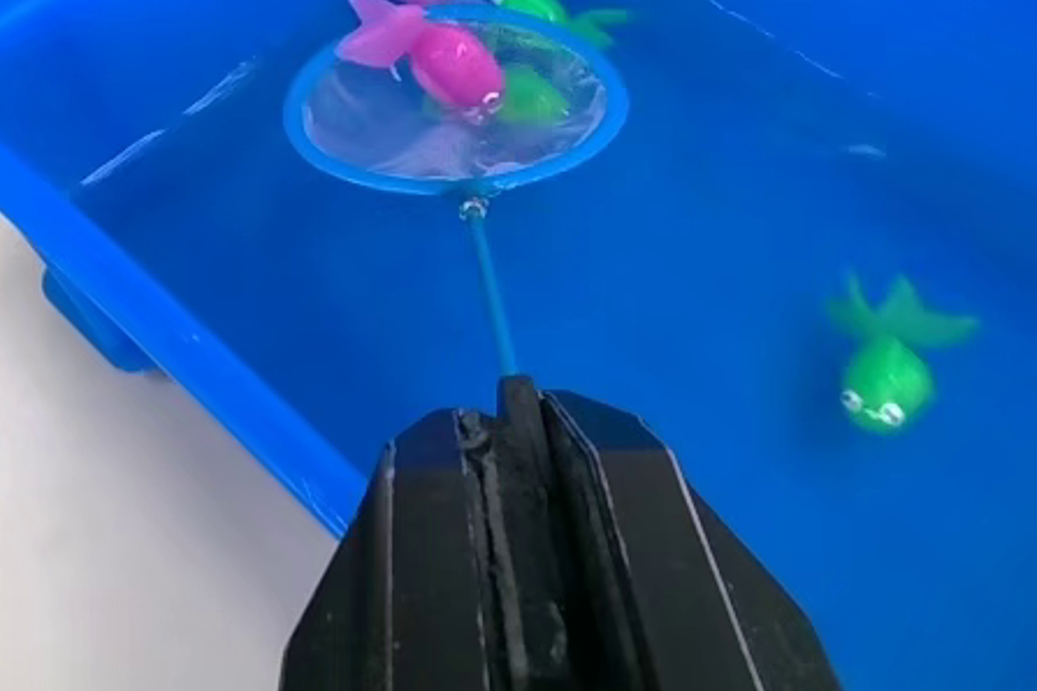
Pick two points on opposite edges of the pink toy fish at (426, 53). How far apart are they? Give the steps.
Physical span ≈ 3.6 cm
Opposite edges: (360, 24), (502, 87)
Span in pixels = sqrt((502 - 360)^2 + (87 - 24)^2) = 155 px
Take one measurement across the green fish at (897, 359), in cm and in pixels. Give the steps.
Physical span ≈ 2.5 cm
Opposite edges: (833, 319), (933, 382)
Span in pixels = sqrt((933 - 833)^2 + (382 - 319)^2) = 118 px
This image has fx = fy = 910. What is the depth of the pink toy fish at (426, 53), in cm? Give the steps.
Depth = focal length * physical span / span in pixels = 910 * 3.6 / 155 = 21.1 cm
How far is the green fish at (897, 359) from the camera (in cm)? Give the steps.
Depth = focal length * physical span / span in pixels = 910 * 2.5 / 118 = 19.3 cm
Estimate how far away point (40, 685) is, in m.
0.202
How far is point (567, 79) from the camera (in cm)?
19.6
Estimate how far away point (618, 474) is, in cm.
7.1
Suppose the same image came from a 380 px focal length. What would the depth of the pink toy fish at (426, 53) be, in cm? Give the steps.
Depth = focal length * physical span / span in pixels = 380 * 3.6 / 155 = 8.8 cm
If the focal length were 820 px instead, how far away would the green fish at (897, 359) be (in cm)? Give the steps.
Depth = focal length * physical span / span in pixels = 820 * 2.5 / 118 = 17.4 cm
